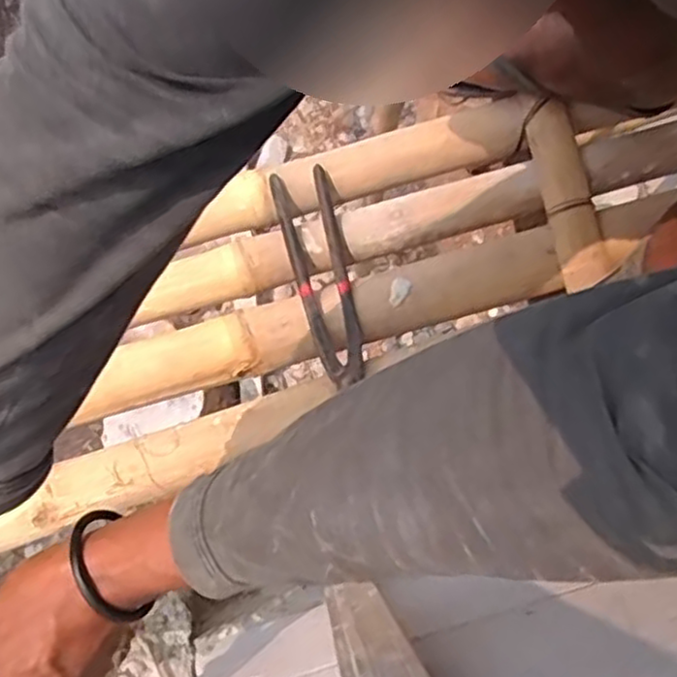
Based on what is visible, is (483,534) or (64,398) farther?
(64,398)

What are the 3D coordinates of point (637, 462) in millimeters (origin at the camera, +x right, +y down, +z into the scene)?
(94, 39, 229)

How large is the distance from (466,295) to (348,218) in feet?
0.410

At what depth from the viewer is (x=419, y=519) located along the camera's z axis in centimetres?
26.9

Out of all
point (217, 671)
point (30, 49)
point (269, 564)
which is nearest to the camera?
point (30, 49)

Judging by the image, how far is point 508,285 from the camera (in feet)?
2.087

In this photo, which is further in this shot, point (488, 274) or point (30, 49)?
point (488, 274)

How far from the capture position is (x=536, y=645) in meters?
0.389

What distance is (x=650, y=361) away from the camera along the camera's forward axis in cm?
23.1

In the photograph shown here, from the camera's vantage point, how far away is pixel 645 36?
0.580m

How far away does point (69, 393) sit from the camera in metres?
0.294

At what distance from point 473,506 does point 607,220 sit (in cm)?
48.9

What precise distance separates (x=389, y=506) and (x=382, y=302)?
0.357m

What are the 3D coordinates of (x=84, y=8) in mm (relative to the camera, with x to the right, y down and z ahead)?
(-80, -104, 219)

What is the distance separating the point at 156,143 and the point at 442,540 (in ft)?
0.571

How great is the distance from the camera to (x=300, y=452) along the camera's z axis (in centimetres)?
31.2

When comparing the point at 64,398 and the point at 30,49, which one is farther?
the point at 64,398

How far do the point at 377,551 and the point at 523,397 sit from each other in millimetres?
83

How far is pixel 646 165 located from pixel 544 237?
13.0 centimetres

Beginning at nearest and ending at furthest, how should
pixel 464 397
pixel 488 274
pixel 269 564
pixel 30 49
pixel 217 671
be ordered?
pixel 30 49 → pixel 464 397 → pixel 269 564 → pixel 217 671 → pixel 488 274

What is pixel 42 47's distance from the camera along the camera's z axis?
220mm

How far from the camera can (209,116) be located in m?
0.232

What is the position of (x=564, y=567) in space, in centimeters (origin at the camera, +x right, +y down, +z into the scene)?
(7.9, 8.0, 25.2)
